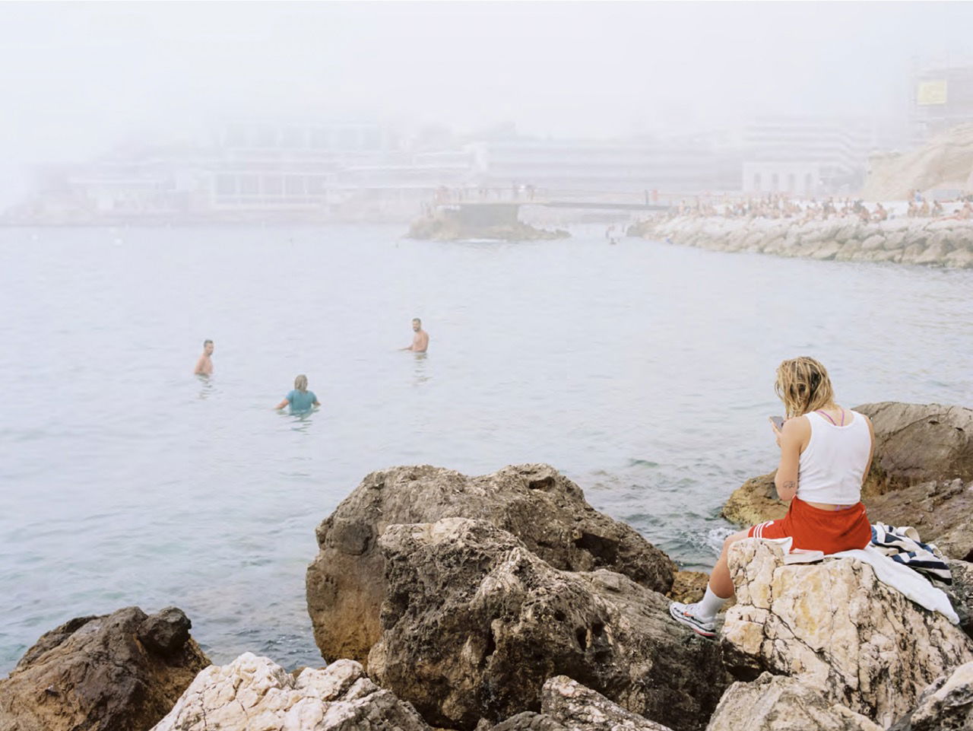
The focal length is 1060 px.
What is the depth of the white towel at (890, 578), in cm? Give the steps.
Opposite edges: (831, 554), (959, 623)
Real span ≈ 41.7 cm
Apparent span = √((959 - 831)² + (623 - 554)²) = 145 px
Depth = focal length × real span / apparent span = 1060 × 41.7 / 145 = 304.8 cm
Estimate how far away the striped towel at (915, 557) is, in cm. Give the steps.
Opposite edges: (870, 529), (949, 568)
Real span ≈ 27.1 cm
Apparent span = √((949 - 870)² + (568 - 529)²) = 88 px
Depth = focal length × real span / apparent span = 1060 × 27.1 / 88 = 326.4 cm
